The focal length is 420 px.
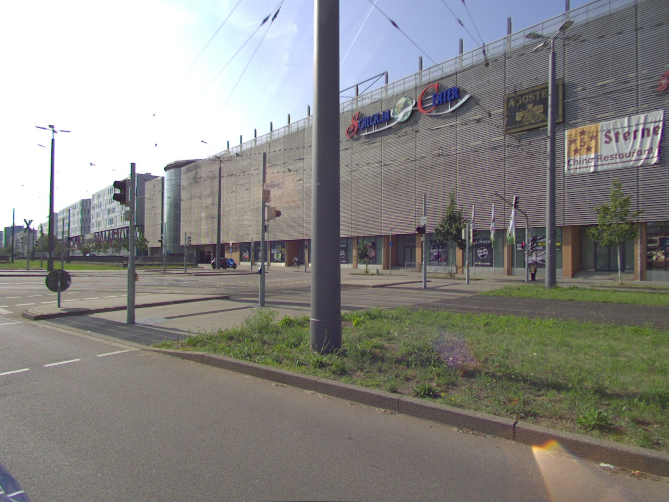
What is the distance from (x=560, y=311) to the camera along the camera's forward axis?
12882 millimetres

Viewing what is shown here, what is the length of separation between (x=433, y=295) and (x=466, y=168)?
1214 inches

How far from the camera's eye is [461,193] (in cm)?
4579

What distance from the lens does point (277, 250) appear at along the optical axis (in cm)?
7210

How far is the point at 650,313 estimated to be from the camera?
12.7 metres

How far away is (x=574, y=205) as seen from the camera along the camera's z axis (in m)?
38.2

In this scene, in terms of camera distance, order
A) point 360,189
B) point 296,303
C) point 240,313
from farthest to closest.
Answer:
point 360,189 → point 296,303 → point 240,313

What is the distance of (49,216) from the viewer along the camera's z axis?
3545 cm

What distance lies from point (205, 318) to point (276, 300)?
5251 mm

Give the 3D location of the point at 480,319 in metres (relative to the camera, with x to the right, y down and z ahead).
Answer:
(3.59, 1.64, 10.48)

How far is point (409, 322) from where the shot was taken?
31.7 ft

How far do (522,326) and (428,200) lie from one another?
41.1 metres

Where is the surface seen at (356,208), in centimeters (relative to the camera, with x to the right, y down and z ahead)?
(294, -575, 5763)

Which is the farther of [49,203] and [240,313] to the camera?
[49,203]

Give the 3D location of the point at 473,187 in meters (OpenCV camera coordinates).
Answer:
(14.72, -6.56, 45.29)

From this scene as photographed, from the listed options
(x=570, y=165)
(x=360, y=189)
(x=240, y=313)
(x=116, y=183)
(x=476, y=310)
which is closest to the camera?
(x=116, y=183)

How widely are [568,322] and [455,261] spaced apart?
38118 mm

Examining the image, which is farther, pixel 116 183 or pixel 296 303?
pixel 296 303

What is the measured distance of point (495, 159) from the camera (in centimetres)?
4364

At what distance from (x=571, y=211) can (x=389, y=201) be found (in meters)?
20.7

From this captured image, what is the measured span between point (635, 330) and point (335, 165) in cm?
704

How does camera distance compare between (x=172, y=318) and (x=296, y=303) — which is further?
(x=296, y=303)

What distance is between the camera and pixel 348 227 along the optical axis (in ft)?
194
